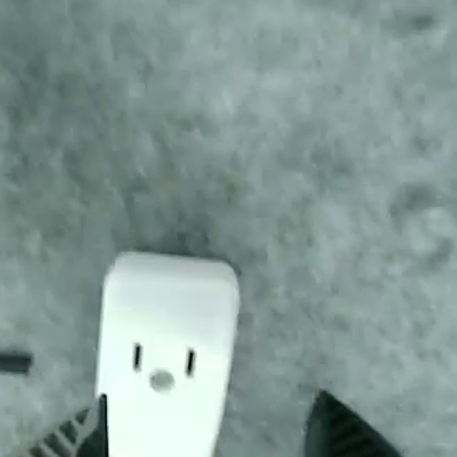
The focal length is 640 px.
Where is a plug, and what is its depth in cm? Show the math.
Location: (169, 307)
Edge pixels: (98, 366), (228, 379)
Apparent span = √((228 - 98)² + (379 - 366)²) = 131 px
Real span ≈ 2.7 cm
Distance from the camera = focal length × real span / apparent span = 640 × 2.7 / 131 = 13.2 cm
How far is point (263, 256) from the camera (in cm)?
14.1
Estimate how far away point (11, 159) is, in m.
0.134
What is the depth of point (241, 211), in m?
0.137
